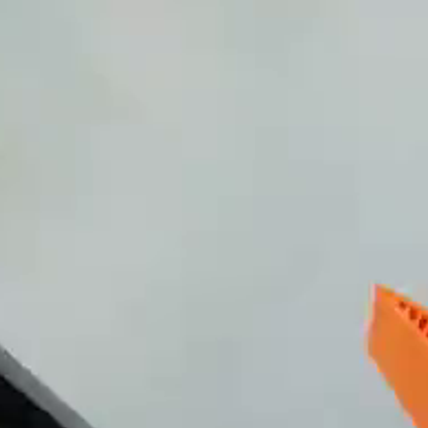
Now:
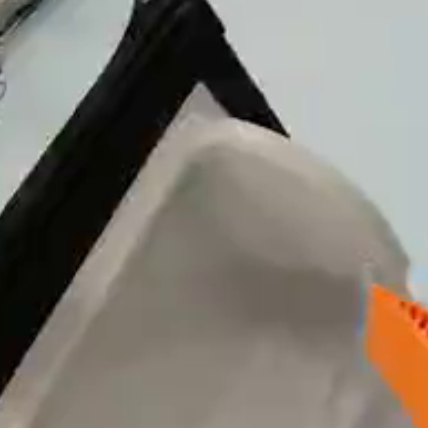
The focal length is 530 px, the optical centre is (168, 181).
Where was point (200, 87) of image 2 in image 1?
moved
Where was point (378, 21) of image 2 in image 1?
[209, 64]
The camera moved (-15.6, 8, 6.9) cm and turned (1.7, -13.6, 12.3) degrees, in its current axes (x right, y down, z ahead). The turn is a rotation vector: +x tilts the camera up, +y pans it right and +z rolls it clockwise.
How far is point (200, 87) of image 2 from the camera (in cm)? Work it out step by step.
Same point in image 1: it moved, so can't triangulate
Depth by eye ≈ 22.0 cm
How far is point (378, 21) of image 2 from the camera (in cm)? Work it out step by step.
Same point in image 1: (209, 64)
Lens distortion: small
Without the rotation = (209, 64) rotated by (-1.7, 13.6, -12.3) degrees = (313, 56)
Disparity in x = 313 − 378 = -65 px
Pixels from centre = 313 − 168 = 145 px
Depth = (focal length × move right − pixels from centre × move ahead) / disparity = (530 × (-15.6) − 145 × 6.9) / (-65) = (-8268 − 1000.5) / (-65) = -9268.5 / (-65) = 142.6 cm
